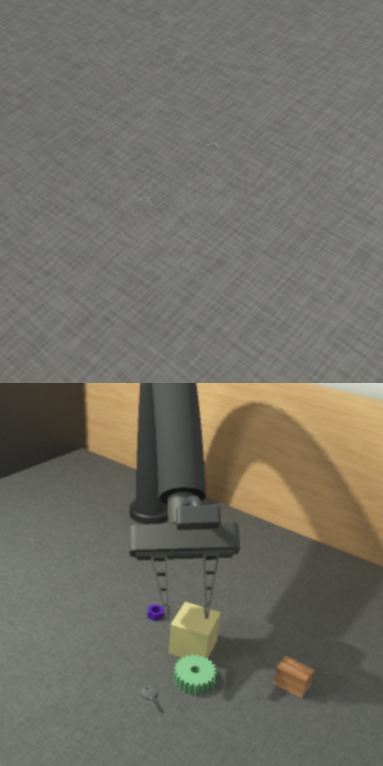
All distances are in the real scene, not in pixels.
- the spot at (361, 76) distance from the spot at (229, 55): 7.0 cm.
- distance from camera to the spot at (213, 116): 35.2 cm.
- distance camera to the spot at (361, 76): 35.9 cm.
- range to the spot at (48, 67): 39.4 cm.
